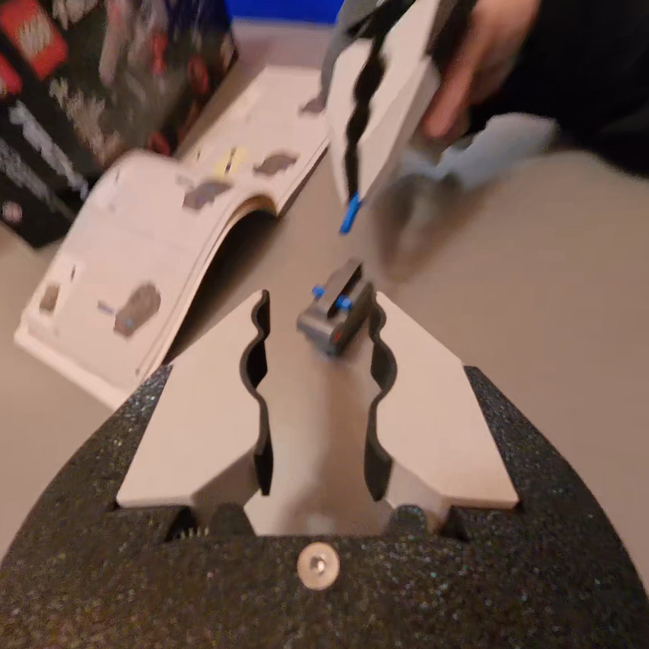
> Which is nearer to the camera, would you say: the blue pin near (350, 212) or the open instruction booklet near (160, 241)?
The blue pin.
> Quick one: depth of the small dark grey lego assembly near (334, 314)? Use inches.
Around 7.5 inches.
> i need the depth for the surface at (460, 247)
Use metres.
Its depth is about 0.239 metres.
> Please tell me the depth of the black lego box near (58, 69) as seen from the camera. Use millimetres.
About 224 millimetres from the camera.
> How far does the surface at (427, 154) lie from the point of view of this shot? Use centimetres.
The surface at (427, 154) sits about 19.3 centimetres away.
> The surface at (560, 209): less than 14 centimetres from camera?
No
